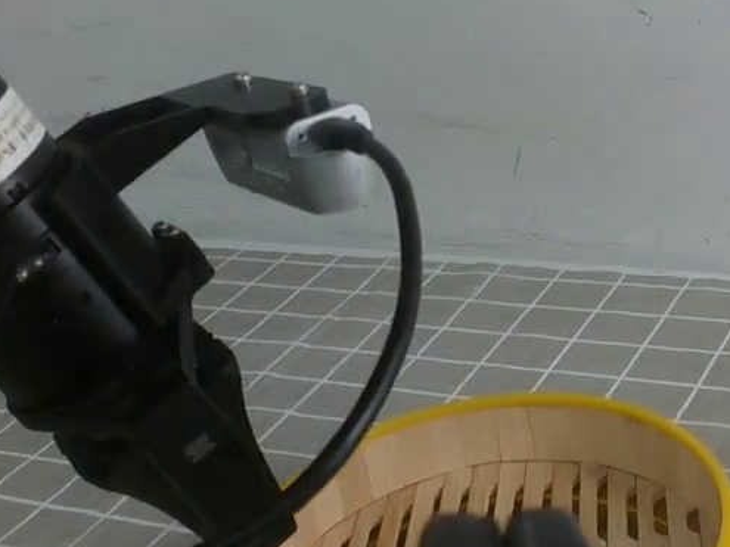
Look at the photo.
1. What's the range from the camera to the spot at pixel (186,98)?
Somewhere near 0.403 meters.
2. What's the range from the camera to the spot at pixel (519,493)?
Somewhere near 0.660 meters.
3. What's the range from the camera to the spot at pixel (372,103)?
Somewhere near 0.995 meters.
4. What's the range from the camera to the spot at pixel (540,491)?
Somewhere near 0.659 meters.
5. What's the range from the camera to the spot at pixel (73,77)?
Somewhere near 1.146 meters.
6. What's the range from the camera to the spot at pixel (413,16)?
Somewhere near 0.939 meters.
